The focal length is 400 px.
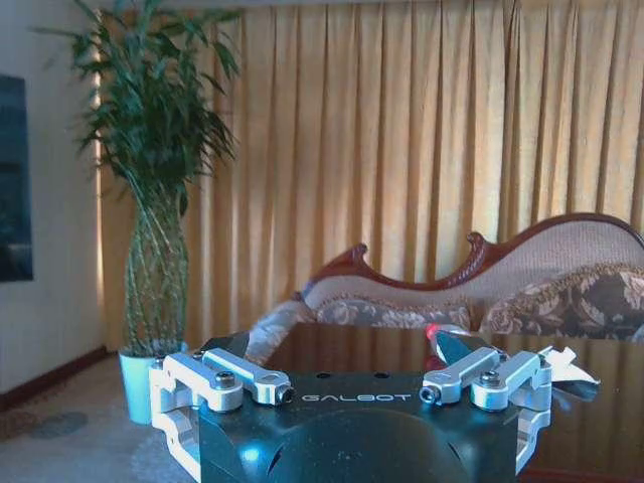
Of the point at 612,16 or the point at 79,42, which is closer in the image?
the point at 79,42

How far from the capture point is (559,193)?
94.84 inches

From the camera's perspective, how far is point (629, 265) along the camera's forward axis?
1645 millimetres

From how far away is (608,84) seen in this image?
234.0 centimetres

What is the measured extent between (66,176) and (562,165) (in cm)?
303.1

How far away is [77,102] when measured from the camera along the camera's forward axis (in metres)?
2.476

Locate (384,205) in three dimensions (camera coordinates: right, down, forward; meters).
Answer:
(0.388, -0.256, 2.514)

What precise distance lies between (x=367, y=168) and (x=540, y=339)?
6.122ft

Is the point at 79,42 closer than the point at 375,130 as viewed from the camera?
Yes

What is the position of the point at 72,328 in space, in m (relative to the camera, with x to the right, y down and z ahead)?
(-1.597, 0.525, 2.505)

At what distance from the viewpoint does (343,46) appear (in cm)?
247.4

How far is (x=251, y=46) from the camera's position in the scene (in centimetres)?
254.0

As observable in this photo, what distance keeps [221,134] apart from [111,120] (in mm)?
533

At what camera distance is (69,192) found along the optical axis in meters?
2.442

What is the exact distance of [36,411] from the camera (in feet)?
6.738

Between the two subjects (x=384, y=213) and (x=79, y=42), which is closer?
(x=79, y=42)

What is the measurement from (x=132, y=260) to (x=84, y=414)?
86.4cm

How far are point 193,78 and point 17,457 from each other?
1.913m

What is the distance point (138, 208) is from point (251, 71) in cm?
122.7

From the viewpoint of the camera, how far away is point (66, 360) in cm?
245.4

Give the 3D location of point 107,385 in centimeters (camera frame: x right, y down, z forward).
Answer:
(-128.7, 83.2, 233.8)
